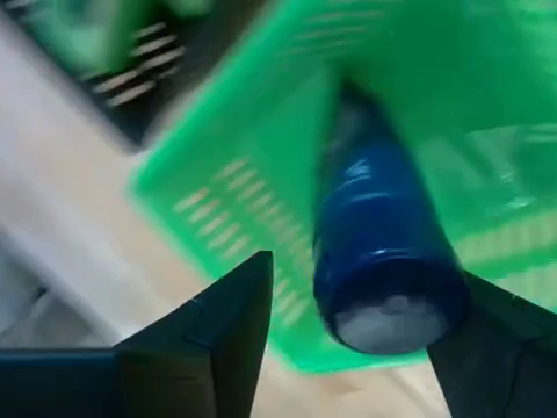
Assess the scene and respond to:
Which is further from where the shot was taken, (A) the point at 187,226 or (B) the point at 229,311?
(A) the point at 187,226

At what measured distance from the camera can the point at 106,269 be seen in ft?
1.158

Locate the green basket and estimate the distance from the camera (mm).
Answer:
[223, 197], 177 mm

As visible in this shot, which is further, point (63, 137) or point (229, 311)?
point (63, 137)

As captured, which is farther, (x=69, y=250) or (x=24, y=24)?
(x=69, y=250)

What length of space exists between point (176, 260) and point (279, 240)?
126mm

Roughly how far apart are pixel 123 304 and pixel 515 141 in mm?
360

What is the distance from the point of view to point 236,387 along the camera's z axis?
0.239 feet

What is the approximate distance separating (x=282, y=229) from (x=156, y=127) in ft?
0.248

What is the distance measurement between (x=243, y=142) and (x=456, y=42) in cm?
10.2

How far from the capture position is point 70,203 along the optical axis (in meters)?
0.320

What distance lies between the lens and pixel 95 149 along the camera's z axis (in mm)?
260

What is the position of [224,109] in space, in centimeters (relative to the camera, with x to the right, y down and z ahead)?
(-1.9, -3.6, 13.8)

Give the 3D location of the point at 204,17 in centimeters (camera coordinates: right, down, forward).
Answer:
(-2.5, -6.7, 13.4)

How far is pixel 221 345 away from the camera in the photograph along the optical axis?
6.4 centimetres

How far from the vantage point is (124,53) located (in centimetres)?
14.2

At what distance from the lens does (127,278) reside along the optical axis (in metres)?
0.342

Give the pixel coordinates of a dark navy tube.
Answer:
(378, 233)

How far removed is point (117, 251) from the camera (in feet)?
1.061
